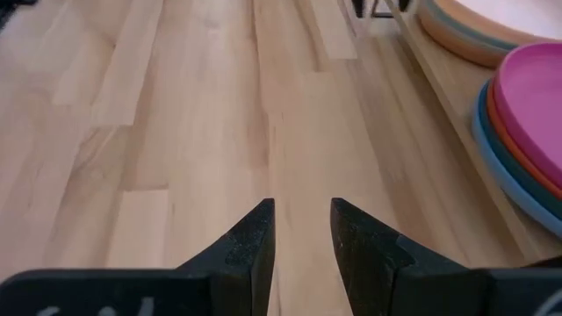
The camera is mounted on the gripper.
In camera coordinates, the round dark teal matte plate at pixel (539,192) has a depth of 18 cm.
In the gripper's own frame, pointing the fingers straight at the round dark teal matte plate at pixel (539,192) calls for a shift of 15 cm right and 3 cm down.
